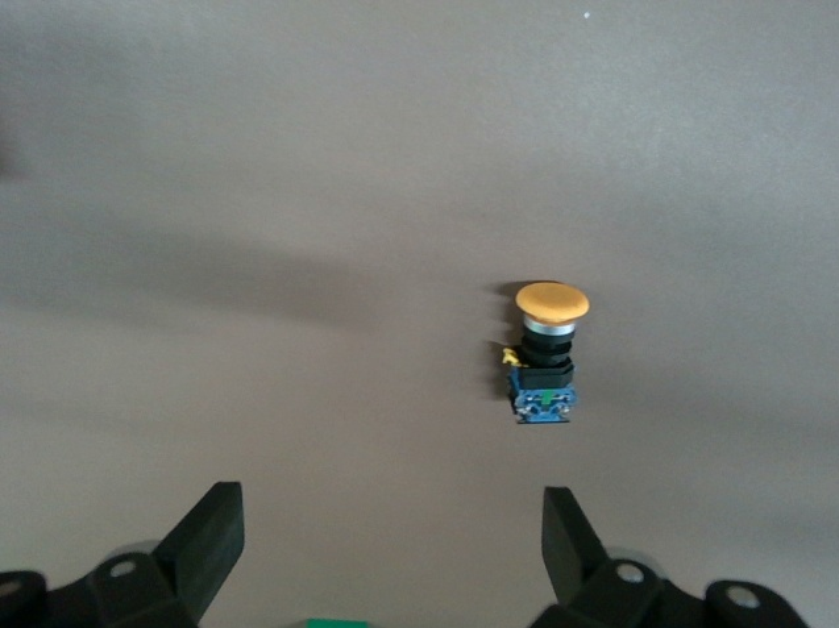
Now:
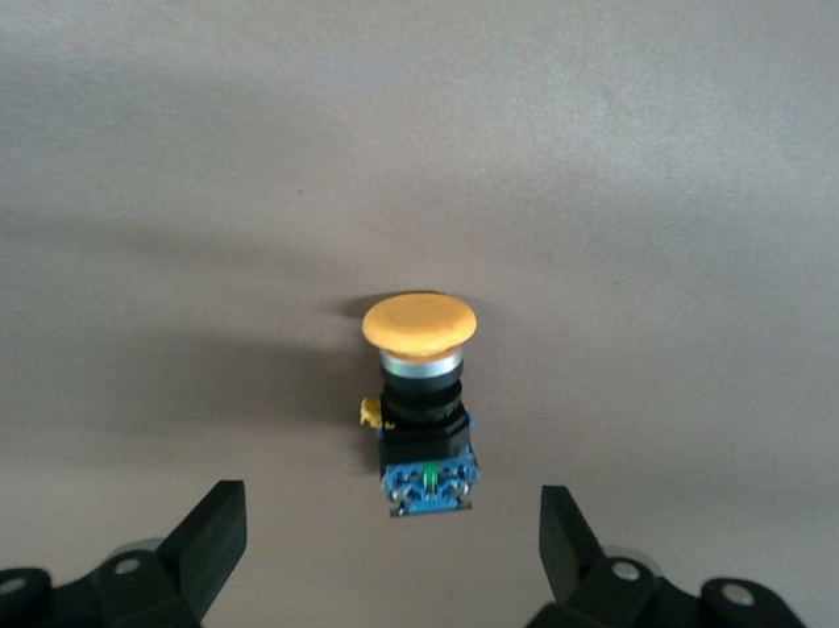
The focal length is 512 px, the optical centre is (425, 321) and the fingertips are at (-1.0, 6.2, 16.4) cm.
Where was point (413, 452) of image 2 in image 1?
[537, 383]
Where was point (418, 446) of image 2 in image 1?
[542, 379]
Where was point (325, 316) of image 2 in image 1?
[487, 293]
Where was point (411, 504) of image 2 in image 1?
[531, 417]
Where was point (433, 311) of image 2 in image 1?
[563, 295]
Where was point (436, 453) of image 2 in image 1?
[552, 384]
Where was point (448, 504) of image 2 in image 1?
[554, 419]
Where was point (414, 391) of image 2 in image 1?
[544, 343]
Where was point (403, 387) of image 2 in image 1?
[537, 340]
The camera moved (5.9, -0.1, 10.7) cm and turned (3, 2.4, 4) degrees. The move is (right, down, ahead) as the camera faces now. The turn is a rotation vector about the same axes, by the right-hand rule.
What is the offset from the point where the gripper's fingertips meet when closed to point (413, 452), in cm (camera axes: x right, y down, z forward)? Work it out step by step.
In image 1: (537, 383)
Lens distortion: small
With the camera's turn undone = (537, 383) rotated by (-3, -2.4, -4) degrees = (520, 403)
Parallax in x = 520 - 413 = 107 px
Pixels from centre = 520 - 425 = 95 px
Depth = (focal length · move right - pixels from centre · move ahead) / parallax = (512 · 5.9 - 95 · 10.7) / 107 = (3020.8 - 1016.5) / 107 = 2004.3 / 107 = 18.7 cm
Right of the camera = (x - centre x) · depth / focal length = (413 - 425) · 18.7 / 512 = -0.4 cm
Down from the camera = (y - centre y) · depth / focal length = (452 - 321) · 18.7 / 512 = 4.8 cm
Offset = (right, down, depth) - fingertips = (-0.4, 4.8, 18.7) - (-1.0, 6.2, 16.4) = (0.6, -1.4, 2.3) cm
Between the fingers? no
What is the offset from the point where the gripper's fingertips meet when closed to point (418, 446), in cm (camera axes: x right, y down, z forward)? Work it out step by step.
In image 1: (542, 379)
Lens distortion: small
With the camera's turn undone = (542, 379) rotated by (-3, -2.4, -4) degrees = (525, 398)
Parallax in x = 525 - 418 = 107 px
Pixels from centre = 525 - 425 = 100 px
Depth = (focal length · move right - pixels from centre · move ahead) / parallax = (512 · 5.9 - 100 · 10.7) / 107 = (3020.8 - 1070) / 107 = 1950.8 / 107 = 18.2 cm
Right of the camera = (x - centre x) · depth / focal length = (418 - 425) · 18.2 / 512 = -0.2 cm
Down from the camera = (y - centre y) · depth / focal length = (446 - 321) · 18.2 / 512 = 4.4 cm
Offset = (right, down, depth) - fingertips = (-0.2, 4.4, 18.2) - (-1.0, 6.2, 16.4) = (0.8, -1.8, 1.8) cm
Between the fingers? no
